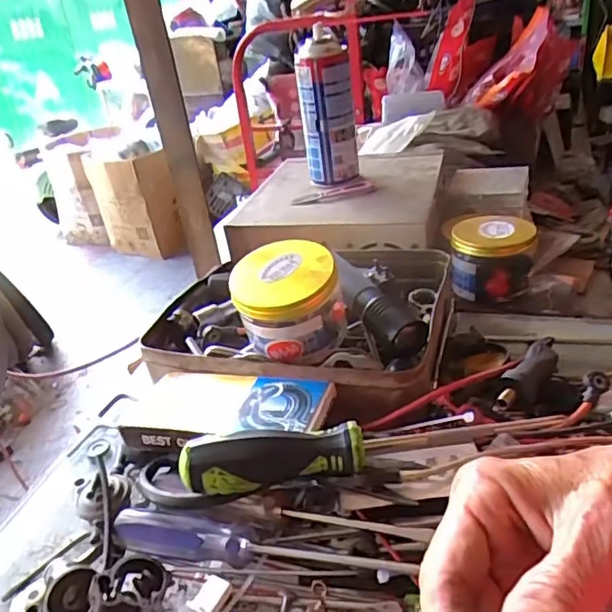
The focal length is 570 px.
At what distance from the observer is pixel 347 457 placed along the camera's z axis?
1.073 ft

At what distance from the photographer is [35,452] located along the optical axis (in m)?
2.016

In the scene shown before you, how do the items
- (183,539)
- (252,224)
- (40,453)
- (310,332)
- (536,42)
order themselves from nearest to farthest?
(183,539), (310,332), (252,224), (536,42), (40,453)

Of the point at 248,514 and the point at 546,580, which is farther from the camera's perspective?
the point at 248,514

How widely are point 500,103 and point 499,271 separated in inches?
25.72

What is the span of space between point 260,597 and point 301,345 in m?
0.174

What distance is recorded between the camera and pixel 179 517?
35.3 centimetres

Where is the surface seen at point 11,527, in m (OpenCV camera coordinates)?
(-0.208, 0.156, 0.402)

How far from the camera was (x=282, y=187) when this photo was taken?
760mm

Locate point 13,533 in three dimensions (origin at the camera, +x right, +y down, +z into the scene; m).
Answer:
(-0.204, 0.158, 0.396)

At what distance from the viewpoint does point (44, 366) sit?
2.657 metres

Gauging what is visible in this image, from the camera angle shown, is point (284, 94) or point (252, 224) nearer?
point (252, 224)

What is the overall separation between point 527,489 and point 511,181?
595 millimetres

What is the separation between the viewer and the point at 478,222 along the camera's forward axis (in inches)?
23.38

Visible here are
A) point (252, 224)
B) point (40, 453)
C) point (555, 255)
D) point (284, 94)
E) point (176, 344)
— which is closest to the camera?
point (176, 344)

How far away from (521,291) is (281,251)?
276 millimetres

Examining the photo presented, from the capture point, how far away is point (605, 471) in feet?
0.676

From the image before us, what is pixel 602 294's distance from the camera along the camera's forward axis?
76.8cm

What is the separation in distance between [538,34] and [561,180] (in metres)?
0.275

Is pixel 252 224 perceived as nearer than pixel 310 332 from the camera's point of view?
No

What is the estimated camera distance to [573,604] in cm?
17.1

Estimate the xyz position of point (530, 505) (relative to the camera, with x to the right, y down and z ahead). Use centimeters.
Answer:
(8.2, 7.3, 20.8)

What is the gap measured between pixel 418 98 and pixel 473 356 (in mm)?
777
